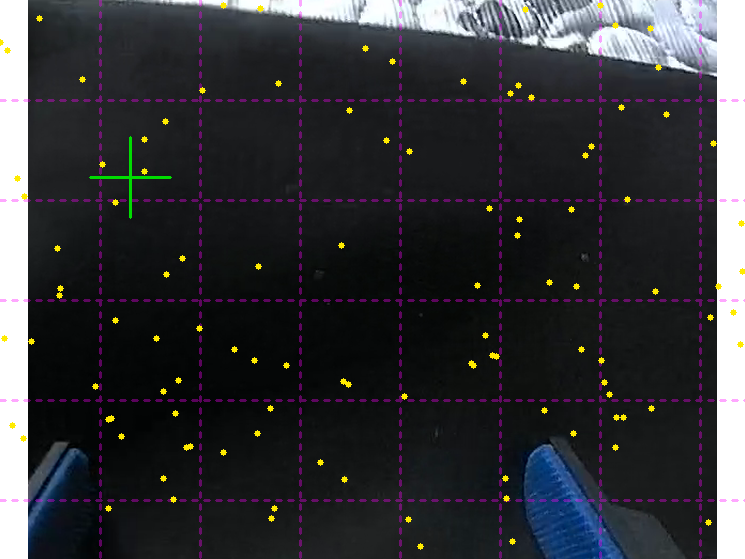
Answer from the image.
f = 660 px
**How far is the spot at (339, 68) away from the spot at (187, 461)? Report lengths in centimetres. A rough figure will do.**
8

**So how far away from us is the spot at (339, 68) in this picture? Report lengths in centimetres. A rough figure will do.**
13

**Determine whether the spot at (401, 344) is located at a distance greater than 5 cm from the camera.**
Yes

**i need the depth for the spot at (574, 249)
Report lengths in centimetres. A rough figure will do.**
13

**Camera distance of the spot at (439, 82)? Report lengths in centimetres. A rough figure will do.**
13

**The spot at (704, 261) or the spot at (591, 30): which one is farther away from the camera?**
spot at (591, 30)

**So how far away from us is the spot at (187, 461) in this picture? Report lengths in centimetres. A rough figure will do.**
11

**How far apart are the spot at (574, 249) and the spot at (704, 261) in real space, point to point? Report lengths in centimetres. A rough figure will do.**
3

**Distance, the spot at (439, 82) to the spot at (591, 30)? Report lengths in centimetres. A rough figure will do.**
7

